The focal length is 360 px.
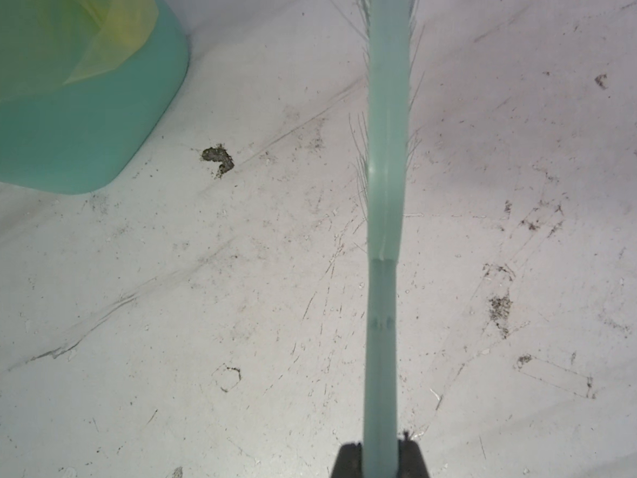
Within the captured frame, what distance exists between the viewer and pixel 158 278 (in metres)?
0.334

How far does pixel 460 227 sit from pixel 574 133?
10.2 cm

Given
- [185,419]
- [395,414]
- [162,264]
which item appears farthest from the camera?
[162,264]

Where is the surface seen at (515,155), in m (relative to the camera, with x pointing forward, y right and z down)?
(0.249, 0.144, -0.057)

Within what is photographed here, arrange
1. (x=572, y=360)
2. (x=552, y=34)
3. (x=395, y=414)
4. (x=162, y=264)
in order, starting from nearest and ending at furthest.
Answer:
(x=395, y=414) < (x=572, y=360) < (x=552, y=34) < (x=162, y=264)

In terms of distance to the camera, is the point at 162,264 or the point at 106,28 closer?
the point at 106,28

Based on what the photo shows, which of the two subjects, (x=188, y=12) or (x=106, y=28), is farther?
(x=188, y=12)

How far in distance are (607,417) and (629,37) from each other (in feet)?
0.814

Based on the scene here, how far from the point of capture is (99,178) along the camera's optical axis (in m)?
0.347

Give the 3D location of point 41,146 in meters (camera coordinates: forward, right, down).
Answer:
(0.292, -0.189, -0.060)

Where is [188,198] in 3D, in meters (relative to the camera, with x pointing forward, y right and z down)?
(0.335, -0.107, -0.031)

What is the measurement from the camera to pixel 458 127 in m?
0.266

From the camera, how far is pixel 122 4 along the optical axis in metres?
0.257

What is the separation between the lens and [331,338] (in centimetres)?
27.7

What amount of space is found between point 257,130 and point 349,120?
0.079 meters

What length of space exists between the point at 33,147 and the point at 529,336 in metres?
0.364

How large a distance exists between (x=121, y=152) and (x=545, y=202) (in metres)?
0.344

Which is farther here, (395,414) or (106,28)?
(106,28)

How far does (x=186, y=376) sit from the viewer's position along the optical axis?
31.3 cm

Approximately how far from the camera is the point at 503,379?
0.761ft

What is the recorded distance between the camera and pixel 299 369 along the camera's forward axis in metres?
0.282

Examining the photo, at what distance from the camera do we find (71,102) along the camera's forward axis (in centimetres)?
28.0

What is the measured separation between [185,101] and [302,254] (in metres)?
0.171
